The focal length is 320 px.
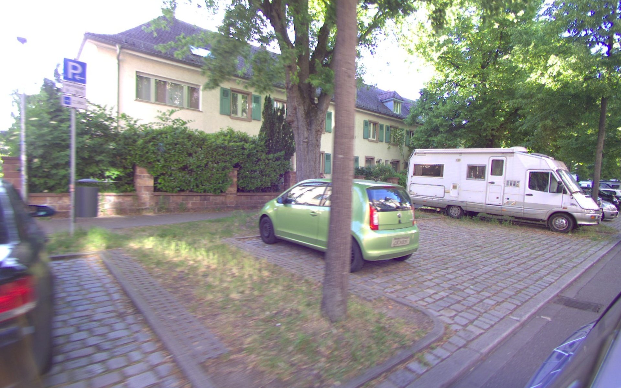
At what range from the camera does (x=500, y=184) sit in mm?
12335

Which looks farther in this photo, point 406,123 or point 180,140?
point 406,123

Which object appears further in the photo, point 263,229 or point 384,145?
point 384,145

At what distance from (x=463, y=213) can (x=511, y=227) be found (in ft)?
8.40

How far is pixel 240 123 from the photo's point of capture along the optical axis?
17.4 meters

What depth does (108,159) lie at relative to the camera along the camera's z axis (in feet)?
31.8

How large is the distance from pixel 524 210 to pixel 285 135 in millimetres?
9701

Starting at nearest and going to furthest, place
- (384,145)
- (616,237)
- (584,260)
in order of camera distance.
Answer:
(584,260), (616,237), (384,145)

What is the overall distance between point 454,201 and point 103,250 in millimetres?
13079

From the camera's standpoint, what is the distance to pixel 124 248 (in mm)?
5756

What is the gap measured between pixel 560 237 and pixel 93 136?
47.5 ft

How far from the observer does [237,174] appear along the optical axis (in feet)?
43.3

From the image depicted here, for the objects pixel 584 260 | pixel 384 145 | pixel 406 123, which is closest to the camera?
pixel 584 260

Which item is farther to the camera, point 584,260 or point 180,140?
point 180,140

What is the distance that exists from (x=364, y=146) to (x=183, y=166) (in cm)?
1542

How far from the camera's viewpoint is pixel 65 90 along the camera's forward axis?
5.75 metres

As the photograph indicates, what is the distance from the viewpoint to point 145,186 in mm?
10743

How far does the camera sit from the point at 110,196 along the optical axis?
33.0 ft

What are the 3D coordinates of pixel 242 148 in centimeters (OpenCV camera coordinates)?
(-271, -173, 1366)

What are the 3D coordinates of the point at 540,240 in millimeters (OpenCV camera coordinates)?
(6444, 1336, 8843)

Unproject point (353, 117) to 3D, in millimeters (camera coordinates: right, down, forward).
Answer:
(429, -642, 2923)

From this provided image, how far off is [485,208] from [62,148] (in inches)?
575

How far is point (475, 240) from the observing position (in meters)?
8.43
